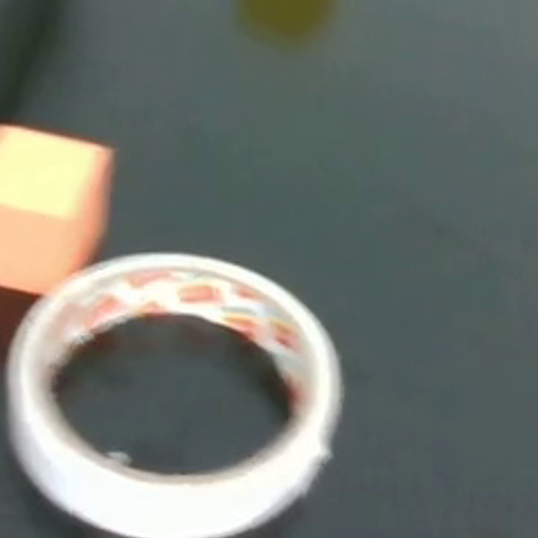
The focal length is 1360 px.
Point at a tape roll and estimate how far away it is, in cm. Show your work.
Position in the image: (95, 487)
Edge pixels: (10, 398), (341, 398)
Apparent size = 341 - 10 = 331 px
True size ~ 9.6 cm
Distance = focal length * true size / apparent size = 1360 * 9.6 / 331 = 39.4 cm
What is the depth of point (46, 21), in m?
0.556
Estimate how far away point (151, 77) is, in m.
0.538
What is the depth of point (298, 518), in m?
0.388
